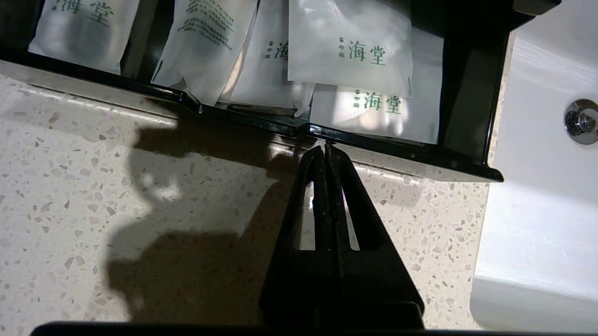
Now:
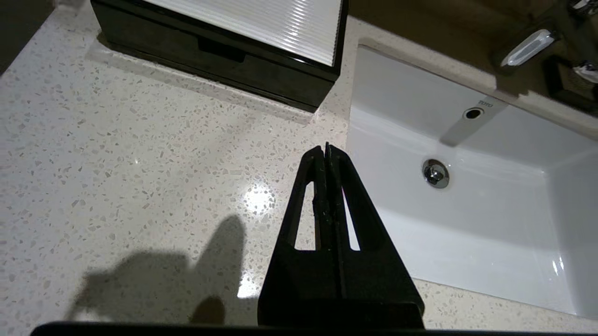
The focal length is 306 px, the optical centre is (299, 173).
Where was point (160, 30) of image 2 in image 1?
out of view
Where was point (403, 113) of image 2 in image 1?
[560, 29]
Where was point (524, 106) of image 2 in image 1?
out of view
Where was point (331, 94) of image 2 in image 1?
hidden
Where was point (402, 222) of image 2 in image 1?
[525, 198]
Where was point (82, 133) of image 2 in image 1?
[59, 139]
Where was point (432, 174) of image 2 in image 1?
[579, 122]
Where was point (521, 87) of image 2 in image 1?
out of view
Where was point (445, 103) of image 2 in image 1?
out of view
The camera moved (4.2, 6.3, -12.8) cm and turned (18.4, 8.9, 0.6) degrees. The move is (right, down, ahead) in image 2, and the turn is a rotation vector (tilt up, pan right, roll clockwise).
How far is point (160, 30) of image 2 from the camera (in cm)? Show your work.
Match in image 1: out of view, so can't triangulate
Depth ≈ 25.7 cm
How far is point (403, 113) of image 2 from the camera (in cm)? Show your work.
Match in image 1: (560, 29)
Lens distortion: small
With the camera's turn undone = (560, 29) rotated by (-18.4, -8.9, -0.6) degrees = (469, 143)
Shift in x = 469 - 403 = 66 px
Pixels from centre = 469 - 299 = 170 px
Depth = (focal length · move right - pixels from centre · move ahead) / shift = (306 · 4.2 - 170 · (-12.8)) / 66 = (1285.2 - (-2176)) / 66 = 3461.2 / 66 = 52.4 cm
